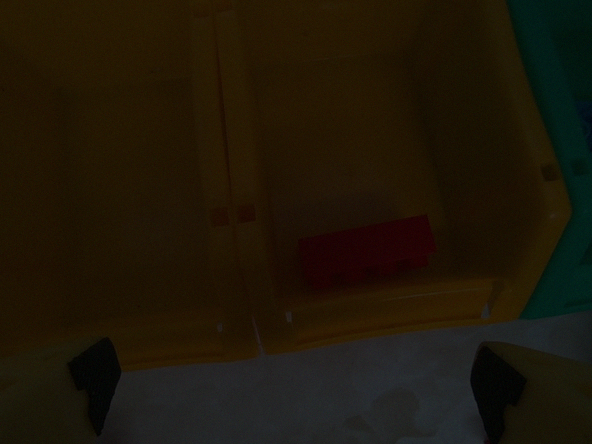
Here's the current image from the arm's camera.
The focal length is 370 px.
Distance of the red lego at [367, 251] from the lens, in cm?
17.2 centimeters

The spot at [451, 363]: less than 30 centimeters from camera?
yes

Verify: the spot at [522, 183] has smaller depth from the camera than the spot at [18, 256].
yes

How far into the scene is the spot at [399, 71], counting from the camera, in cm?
22.6 centimeters

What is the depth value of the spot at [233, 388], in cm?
19.2 centimeters

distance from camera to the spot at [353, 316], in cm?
16.1 centimeters

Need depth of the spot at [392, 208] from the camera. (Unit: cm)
20.9 centimeters

